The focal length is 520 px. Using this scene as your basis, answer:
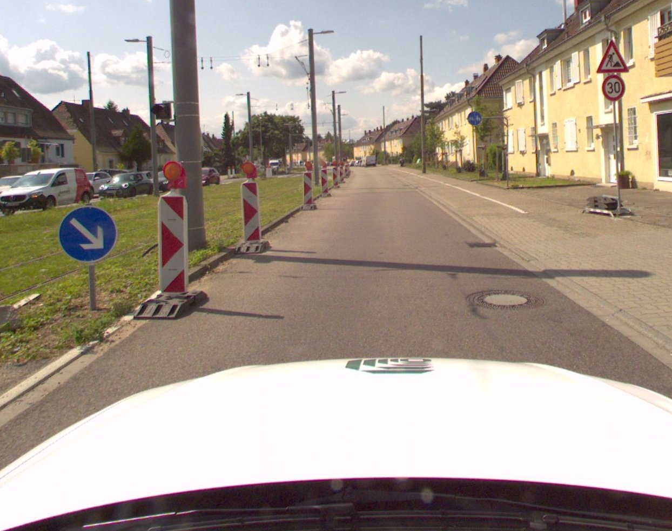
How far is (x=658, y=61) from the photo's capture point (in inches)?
524

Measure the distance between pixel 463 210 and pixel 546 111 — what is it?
15.2 m

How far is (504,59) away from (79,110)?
50.1 meters

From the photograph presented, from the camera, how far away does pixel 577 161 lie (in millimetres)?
22527

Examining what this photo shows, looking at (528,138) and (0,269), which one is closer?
(0,269)

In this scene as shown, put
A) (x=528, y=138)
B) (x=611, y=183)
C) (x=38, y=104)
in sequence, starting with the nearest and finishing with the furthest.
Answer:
1. (x=611, y=183)
2. (x=528, y=138)
3. (x=38, y=104)

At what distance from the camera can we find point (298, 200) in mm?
20657

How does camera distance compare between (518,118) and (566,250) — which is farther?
(518,118)

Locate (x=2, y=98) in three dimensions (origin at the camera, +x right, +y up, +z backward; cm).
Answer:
(-3022, 1523, -4882)

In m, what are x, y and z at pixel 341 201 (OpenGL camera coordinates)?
(0.28, 2.35, -19.33)

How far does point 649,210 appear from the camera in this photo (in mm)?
11683

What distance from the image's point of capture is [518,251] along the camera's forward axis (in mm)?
8104

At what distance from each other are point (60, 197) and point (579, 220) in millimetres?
20645

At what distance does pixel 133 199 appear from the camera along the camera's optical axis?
26.6 metres

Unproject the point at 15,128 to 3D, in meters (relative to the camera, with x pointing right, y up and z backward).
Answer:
(-27.80, 12.00, -47.30)

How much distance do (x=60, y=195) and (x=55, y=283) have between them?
56.1ft

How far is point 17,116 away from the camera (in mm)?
47918

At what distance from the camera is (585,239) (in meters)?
8.62

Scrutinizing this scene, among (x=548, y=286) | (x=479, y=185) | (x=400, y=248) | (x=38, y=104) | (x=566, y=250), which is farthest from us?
(x=38, y=104)

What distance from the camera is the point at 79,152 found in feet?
197

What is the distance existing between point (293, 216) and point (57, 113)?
56812 millimetres

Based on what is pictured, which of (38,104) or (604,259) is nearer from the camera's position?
(604,259)

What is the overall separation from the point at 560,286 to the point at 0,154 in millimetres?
47516
